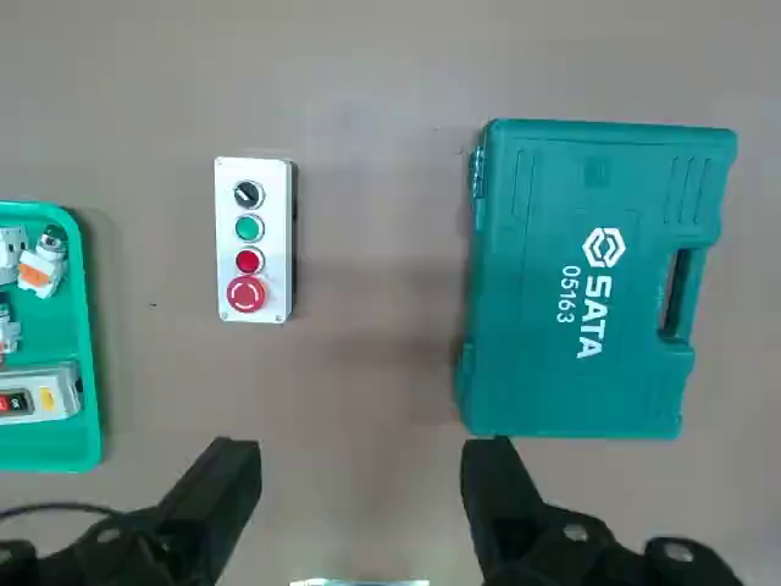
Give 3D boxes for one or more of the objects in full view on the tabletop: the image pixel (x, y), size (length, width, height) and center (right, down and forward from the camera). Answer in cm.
1. teal plastic tool case: [591, 242]; [33.3, 25.7, 7.4]; [21.1, -1.0, 52.7] cm

